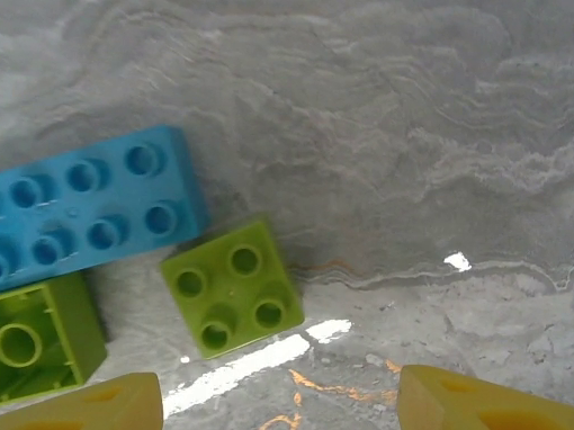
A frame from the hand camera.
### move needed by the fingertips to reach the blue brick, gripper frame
4.6 cm to the left, then 2.7 cm up, then 4.0 cm forward

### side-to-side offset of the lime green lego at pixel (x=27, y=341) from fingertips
7.4 cm to the left

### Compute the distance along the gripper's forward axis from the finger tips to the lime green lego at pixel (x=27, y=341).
3.2 cm

